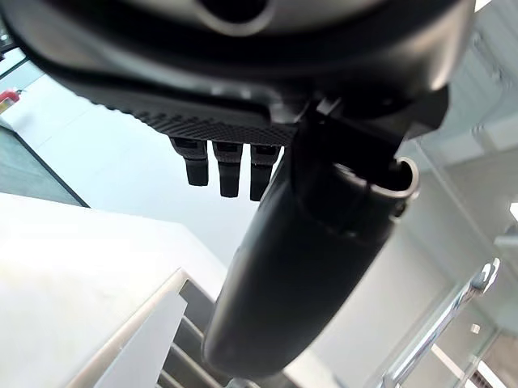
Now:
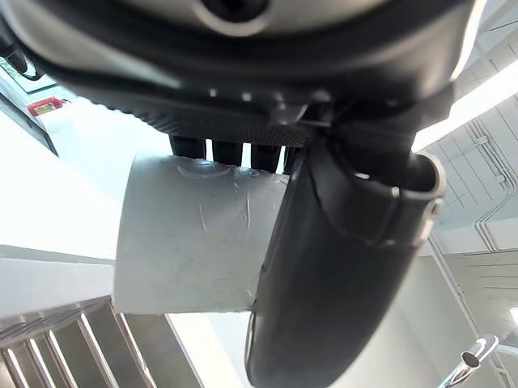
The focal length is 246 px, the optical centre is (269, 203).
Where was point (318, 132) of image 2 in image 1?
on the gripper
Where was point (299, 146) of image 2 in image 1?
on the gripper
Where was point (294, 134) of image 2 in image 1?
on the gripper
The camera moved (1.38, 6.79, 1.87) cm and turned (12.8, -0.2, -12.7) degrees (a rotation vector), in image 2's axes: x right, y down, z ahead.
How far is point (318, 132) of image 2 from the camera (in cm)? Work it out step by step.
Same point in image 1: it moves with the camera, so can't triangulate
Depth ≈ 5.7 cm
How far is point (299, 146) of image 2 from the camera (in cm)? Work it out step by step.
Same point in image 1: it moves with the camera, so can't triangulate
Depth ≈ 7.5 cm
